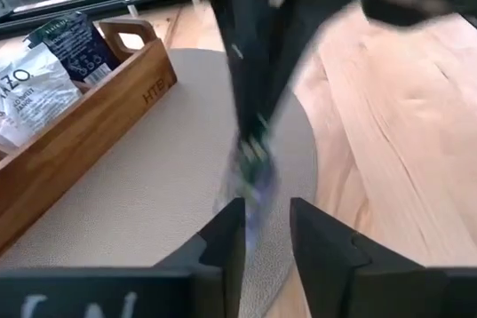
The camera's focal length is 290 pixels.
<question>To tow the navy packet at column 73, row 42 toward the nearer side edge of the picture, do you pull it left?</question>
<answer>Yes</answer>
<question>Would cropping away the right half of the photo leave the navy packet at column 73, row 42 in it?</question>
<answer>Yes</answer>
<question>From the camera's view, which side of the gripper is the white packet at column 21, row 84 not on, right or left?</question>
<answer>Right</answer>
